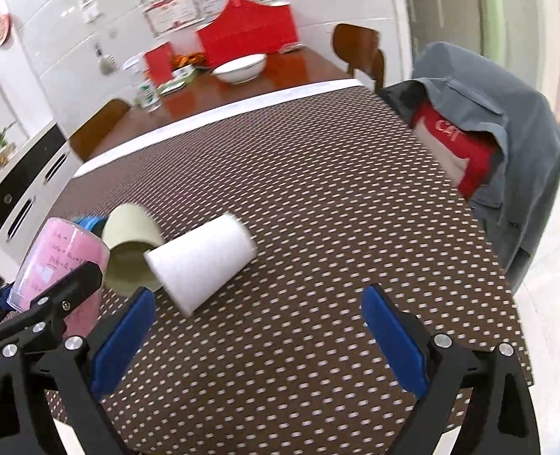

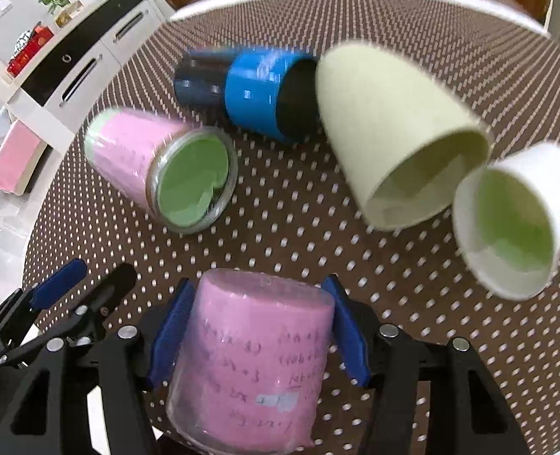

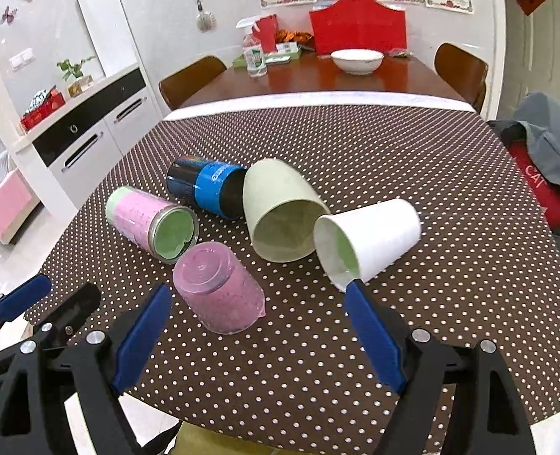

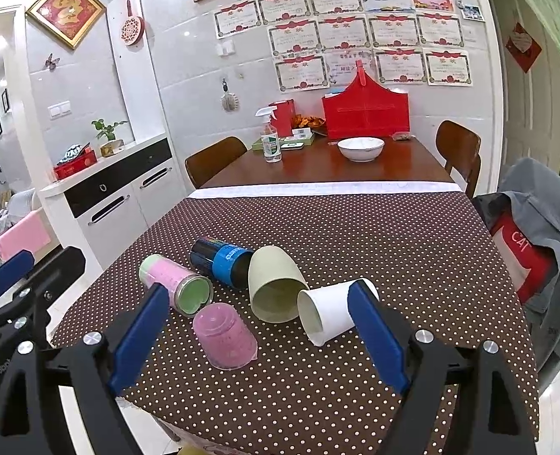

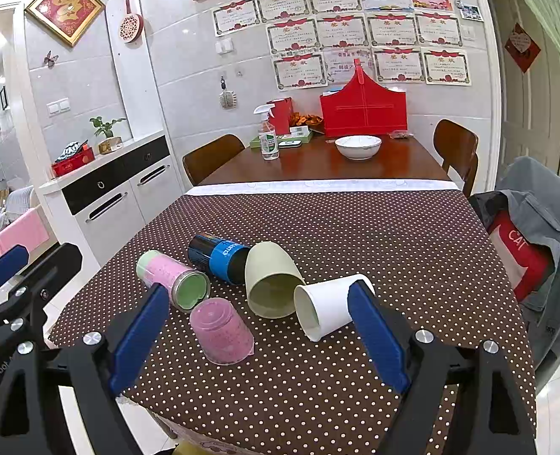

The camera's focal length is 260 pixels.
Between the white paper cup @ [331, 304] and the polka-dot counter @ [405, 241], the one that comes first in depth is the white paper cup.
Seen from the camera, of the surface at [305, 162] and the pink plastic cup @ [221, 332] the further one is the surface at [305, 162].
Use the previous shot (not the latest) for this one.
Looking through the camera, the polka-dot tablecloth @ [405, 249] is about 42.9 centimeters away.
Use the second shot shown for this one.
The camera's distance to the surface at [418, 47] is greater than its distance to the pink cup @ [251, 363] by 12.7 centimeters.
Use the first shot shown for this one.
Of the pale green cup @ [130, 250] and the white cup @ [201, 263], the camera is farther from the pale green cup.
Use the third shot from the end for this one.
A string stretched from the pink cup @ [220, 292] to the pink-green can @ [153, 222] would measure 12.2 centimeters.
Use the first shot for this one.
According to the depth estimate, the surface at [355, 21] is 99.0 centimeters from the camera.
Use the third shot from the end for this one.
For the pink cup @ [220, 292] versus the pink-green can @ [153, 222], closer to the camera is the pink cup.
